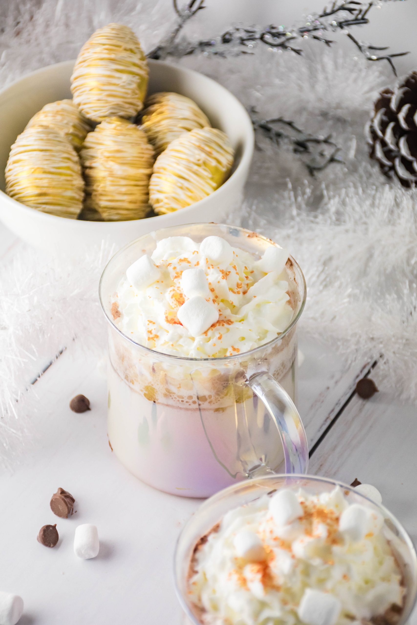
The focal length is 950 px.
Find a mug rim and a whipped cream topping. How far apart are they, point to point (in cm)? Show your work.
Mug rim: at (207, 358), depth ≈ 37.8 cm
Whipped cream topping: at (203, 298), depth ≈ 39.3 cm
Difference across the image ≈ 2.4 cm
Depth difference = 39.3 − 37.8 = 1.5 cm
Straight-line distance = √(difference across the image² + depth difference²) = √(2.4² + 1.5²) = 2.8 cm
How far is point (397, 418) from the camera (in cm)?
47.1
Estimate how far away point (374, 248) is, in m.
0.509
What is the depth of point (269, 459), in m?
0.429
